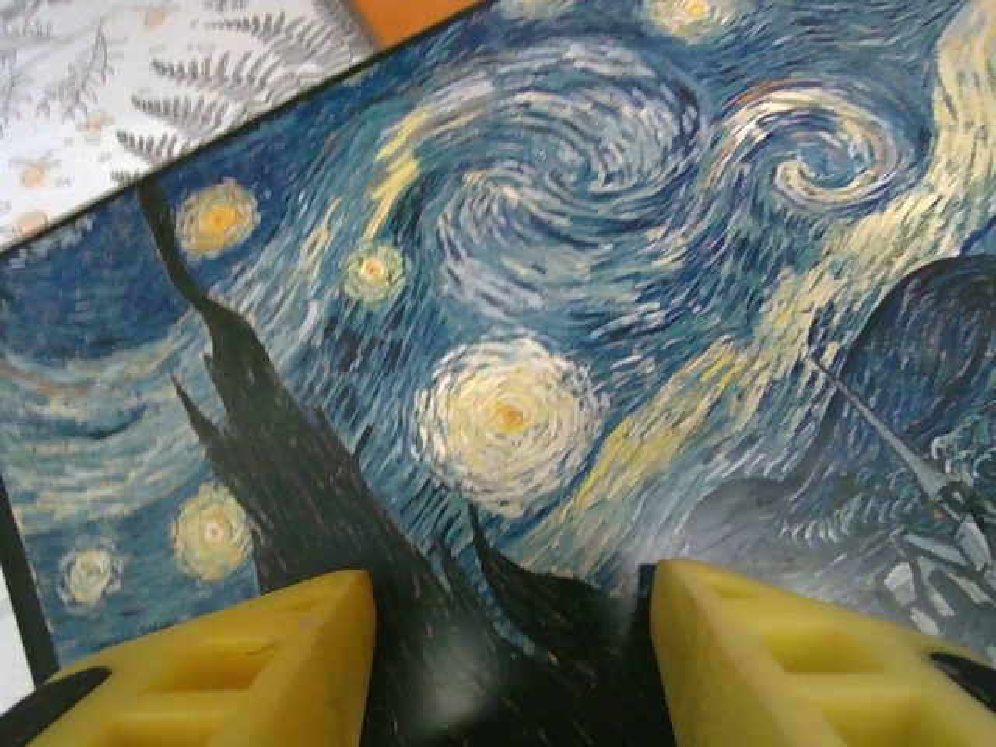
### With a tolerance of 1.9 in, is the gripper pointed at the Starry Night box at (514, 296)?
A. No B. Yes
B.

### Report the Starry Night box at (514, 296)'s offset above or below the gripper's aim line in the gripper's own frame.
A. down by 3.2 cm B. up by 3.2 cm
B.

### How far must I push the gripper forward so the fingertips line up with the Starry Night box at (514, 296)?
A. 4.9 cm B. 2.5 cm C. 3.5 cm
A.

